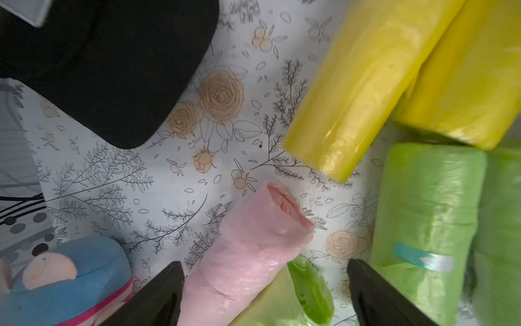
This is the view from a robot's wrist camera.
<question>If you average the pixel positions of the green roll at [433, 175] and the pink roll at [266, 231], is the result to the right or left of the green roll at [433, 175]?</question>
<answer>left</answer>
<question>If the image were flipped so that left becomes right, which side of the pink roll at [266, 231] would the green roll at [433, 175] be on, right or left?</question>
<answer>left</answer>
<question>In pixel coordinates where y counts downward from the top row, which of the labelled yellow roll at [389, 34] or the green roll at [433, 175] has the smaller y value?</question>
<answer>the labelled yellow roll</answer>
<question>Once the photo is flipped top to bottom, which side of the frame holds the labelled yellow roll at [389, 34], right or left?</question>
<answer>right</answer>
